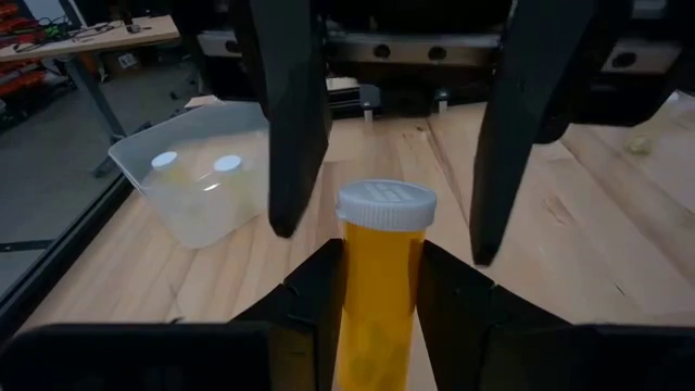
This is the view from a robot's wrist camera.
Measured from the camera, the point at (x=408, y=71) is 114 mm away.
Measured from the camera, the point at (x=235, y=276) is 306 mm away.
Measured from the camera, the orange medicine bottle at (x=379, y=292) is 95 mm away.
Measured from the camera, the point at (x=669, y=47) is 106 mm away.
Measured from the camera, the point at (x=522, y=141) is 84 mm away.
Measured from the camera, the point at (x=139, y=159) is 370 mm away.
